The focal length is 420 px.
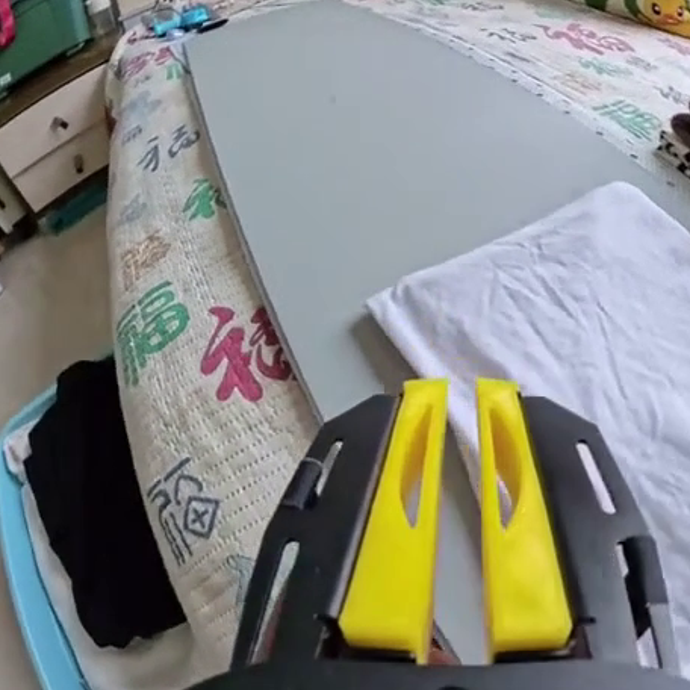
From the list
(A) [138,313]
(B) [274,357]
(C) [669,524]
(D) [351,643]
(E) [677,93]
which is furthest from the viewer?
(E) [677,93]

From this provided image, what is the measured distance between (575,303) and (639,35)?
1.059 m

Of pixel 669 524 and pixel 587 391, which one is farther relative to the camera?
pixel 587 391

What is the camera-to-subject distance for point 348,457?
0.094 m

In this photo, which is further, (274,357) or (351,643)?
(274,357)

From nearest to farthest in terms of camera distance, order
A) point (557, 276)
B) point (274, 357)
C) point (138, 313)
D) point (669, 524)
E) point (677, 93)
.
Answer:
point (669, 524) → point (557, 276) → point (274, 357) → point (138, 313) → point (677, 93)

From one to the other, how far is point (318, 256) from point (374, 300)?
0.307 ft

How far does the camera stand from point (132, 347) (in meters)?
0.412

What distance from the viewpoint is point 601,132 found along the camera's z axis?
465 millimetres

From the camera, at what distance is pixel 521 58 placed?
0.634 meters

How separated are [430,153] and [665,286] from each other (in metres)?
0.303

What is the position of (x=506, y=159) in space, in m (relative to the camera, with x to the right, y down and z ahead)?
(0.174, -0.217, 0.439)

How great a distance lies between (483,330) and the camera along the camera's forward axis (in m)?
0.285

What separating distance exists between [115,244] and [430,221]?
1.394ft

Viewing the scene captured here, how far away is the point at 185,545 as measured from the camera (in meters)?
0.289

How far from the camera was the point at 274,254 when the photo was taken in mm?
407

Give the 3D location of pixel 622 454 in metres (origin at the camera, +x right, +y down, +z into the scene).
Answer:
(0.171, 0.069, 0.220)

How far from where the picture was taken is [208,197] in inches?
20.37

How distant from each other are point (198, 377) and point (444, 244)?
0.798 feet

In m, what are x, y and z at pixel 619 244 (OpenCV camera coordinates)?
(0.223, -0.089, 0.297)

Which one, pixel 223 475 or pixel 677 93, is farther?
pixel 677 93

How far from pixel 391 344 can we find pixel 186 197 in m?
0.375

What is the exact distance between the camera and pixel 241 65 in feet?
2.511
